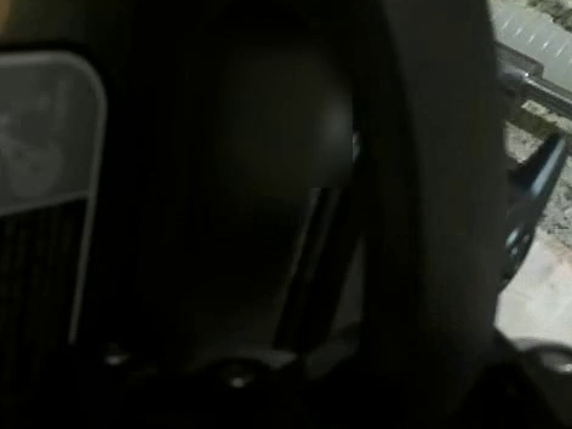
point (532, 38) to point (436, 12) depth separation (centimetres) ... 80.7
depth of point (549, 109) (centimetres) ... 89.8
point (441, 80) depth value (centimetres) ... 11.6
depth to point (440, 161) (centimetres) ... 11.8
depth reading for point (484, 291) (centimetres) ... 12.7
